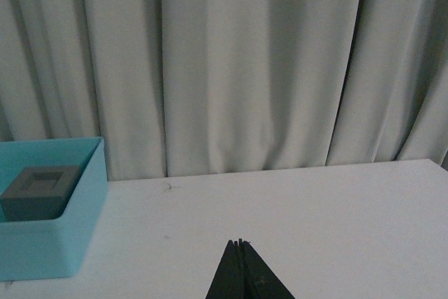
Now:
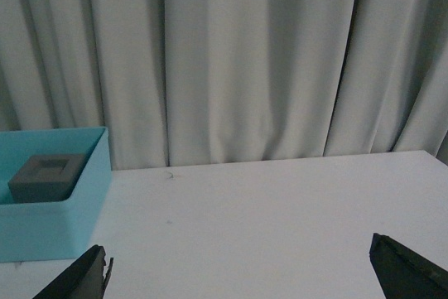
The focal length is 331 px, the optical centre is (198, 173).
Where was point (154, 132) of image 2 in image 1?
[151, 142]
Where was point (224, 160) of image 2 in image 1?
[224, 170]
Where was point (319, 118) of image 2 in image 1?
[321, 126]
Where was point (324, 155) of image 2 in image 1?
[326, 164]
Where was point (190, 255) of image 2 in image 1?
[189, 273]
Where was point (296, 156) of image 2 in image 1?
[297, 165]
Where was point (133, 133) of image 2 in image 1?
[130, 143]
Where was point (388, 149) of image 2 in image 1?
[392, 158]
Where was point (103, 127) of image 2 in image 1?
[98, 138]
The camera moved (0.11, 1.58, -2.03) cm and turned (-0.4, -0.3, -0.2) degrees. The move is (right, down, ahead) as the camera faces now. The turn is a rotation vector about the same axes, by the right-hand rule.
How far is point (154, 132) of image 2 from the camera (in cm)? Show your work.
Same point in image 1: (151, 142)
Lens distortion: small
Corrected for the turn = (151, 142) rotated by (0.4, 0.3, 0.2) degrees = (153, 140)
Disparity in y = 140 − 132 = 8 px, too small to triangulate
Depth ≈ 63.3 cm
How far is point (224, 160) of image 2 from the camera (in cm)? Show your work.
Same point in image 1: (224, 170)
Lens distortion: small
Corrected for the turn = (224, 170) rotated by (0.4, 0.3, 0.2) degrees = (226, 168)
Disparity in y = 168 − 160 = 8 px, too small to triangulate
Depth ≈ 69.0 cm
